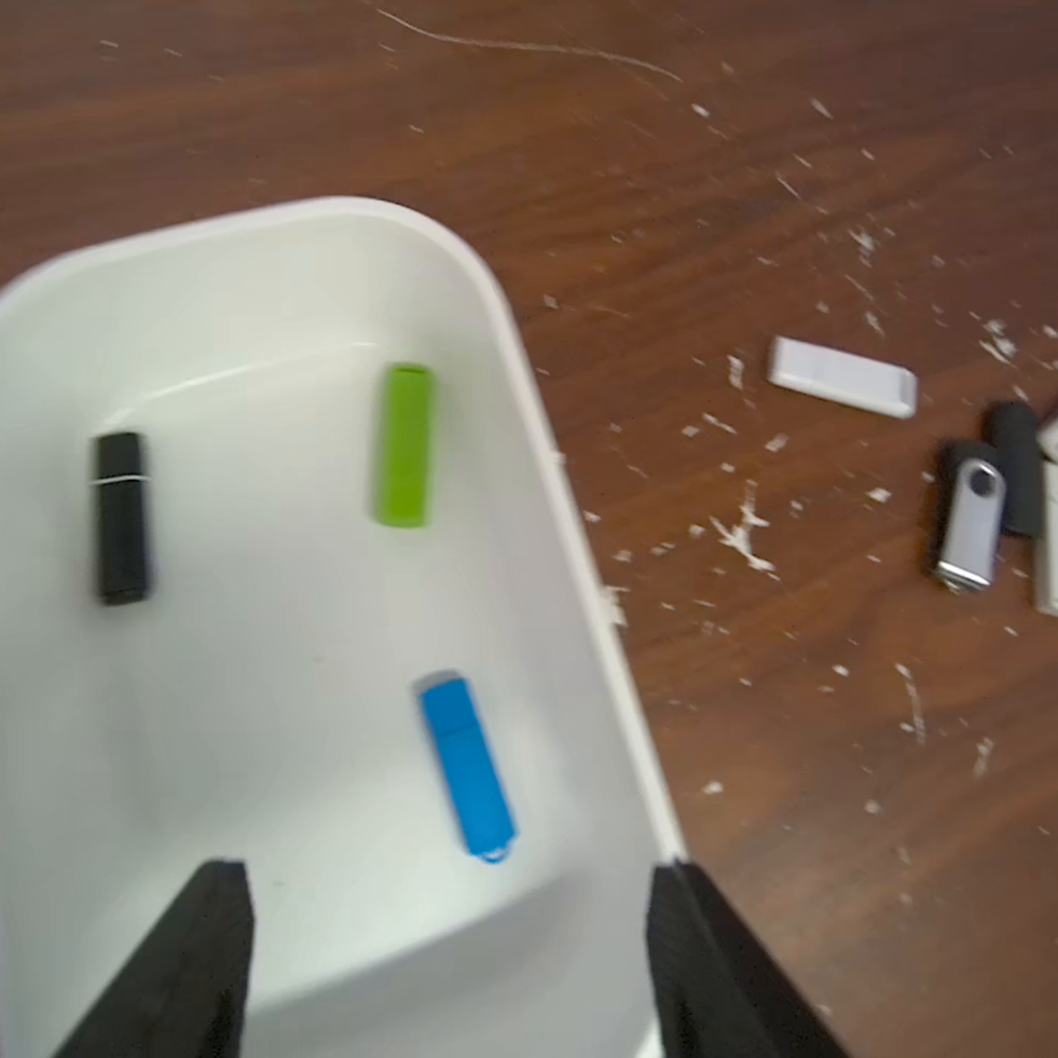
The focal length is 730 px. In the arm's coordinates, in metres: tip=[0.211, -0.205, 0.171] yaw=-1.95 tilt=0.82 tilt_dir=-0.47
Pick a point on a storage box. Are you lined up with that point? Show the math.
Storage box: at (204, 234)
Spot straight below the gripper: (405, 779)
Error right in the picture ≈ -0.069 m
Error up in the picture ≈ 0.150 m
Picture right, in the arm's axes = (cos(yaw), sin(yaw)) = (cos(-1.95), sin(-1.95)) = (-0.370, -0.929)
Picture up, in the arm's axes = (-sin(yaw), cos(yaw)) = (0.929, -0.370)
Move = error right × picture right + error up × picture up = -0.069 × (-0.370, -0.929) + 0.150 × (0.929, -0.370) = (0.165, 0.009) m
New position = tip + move = (0.211, -0.205) + (0.165, 0.009) = (0.376, -0.196) m
Distance to move = √(0.165² + 0.009²) = 0.165 m
Lined up (within 0.02 m)? 0.165 ≥ 0.02, so no
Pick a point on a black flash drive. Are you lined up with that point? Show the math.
Black flash drive: at (121, 517)
Spot straight below the gripper: (405, 779)
Error right in the picture ≈ -0.101 m
Error up in the picture ≈ 0.079 m
Picture right, in the arm's axes = (cos(yaw), sin(yaw)) = (cos(-1.95), sin(-1.95)) = (-0.370, -0.929)
Picture up, in the arm's axes = (-sin(yaw), cos(yaw)) = (0.929, -0.370)
Move = error right × picture right + error up × picture up = -0.101 × (-0.370, -0.929) + 0.079 × (0.929, -0.370) = (0.111, 0.065) m
New position = tip + move = (0.211, -0.205) + (0.111, 0.065) = (0.322, -0.140) m
Distance to move = √(0.111² + 0.065²) = 0.129 m
Lined up (within 0.02 m)? 0.129 ≥ 0.02, so no
